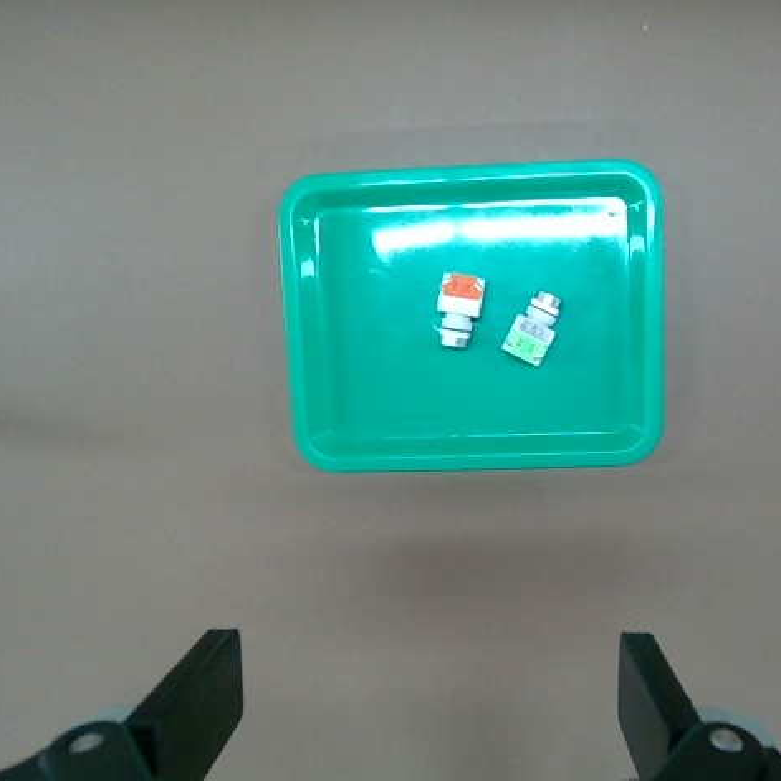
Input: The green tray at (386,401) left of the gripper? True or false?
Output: True.
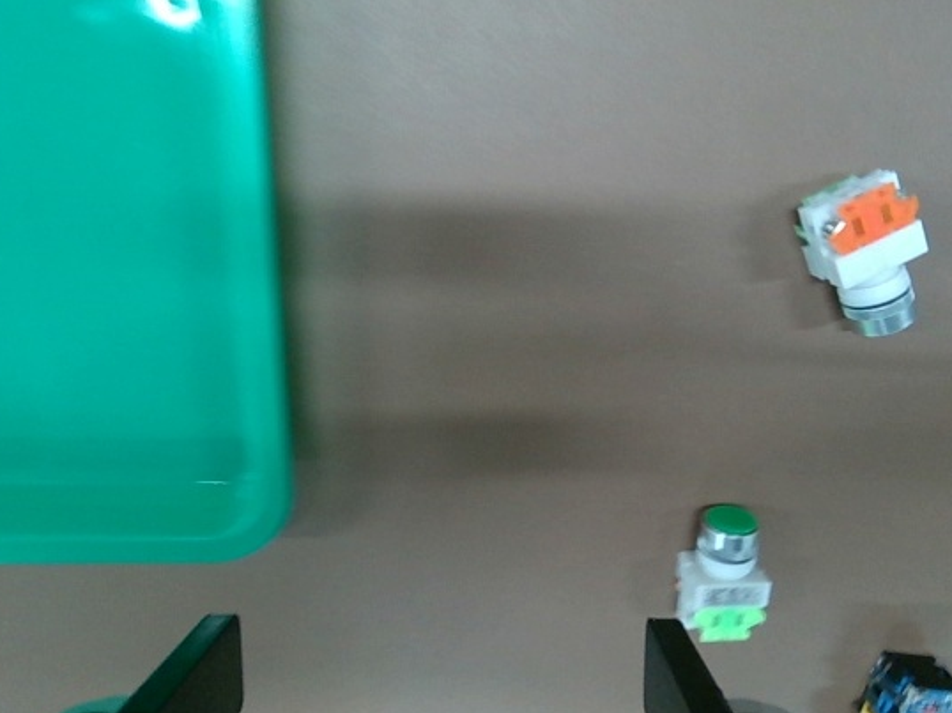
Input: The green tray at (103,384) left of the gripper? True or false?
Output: True.
